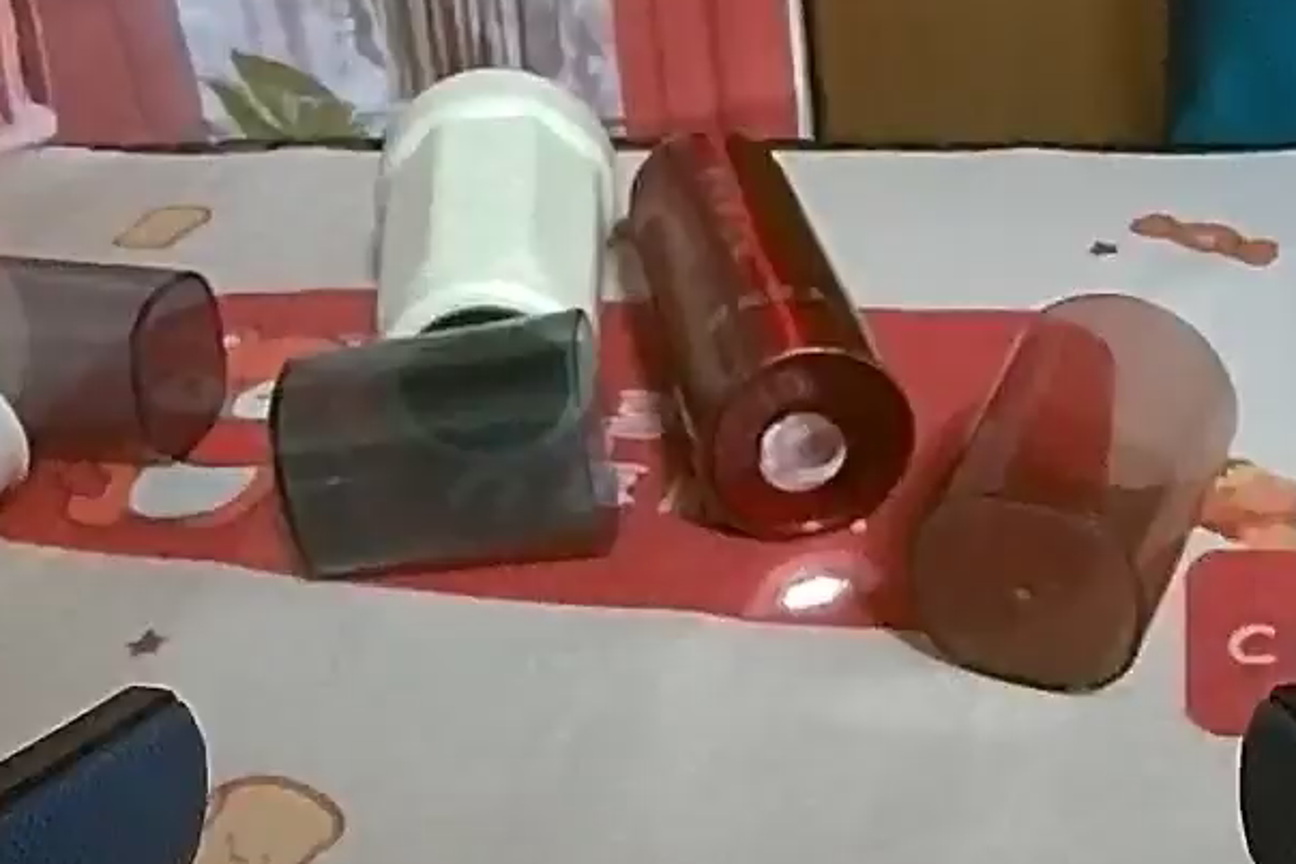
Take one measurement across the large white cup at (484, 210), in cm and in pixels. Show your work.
Real span: about 8.2 cm
Opposite edges: (378, 192), (611, 233)
Span in pixels = sqrt((611 - 378)^2 + (233 - 192)^2) = 237 px
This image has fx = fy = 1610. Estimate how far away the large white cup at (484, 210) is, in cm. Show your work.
Depth = focal length * real span / span in pixels = 1610 * 8.2 / 237 = 55.7 cm
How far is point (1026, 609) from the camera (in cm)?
38.5
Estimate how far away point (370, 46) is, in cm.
95.6
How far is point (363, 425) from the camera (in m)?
0.44
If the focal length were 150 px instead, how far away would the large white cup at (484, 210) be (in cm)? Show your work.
Depth = focal length * real span / span in pixels = 150 * 8.2 / 237 = 5.2 cm
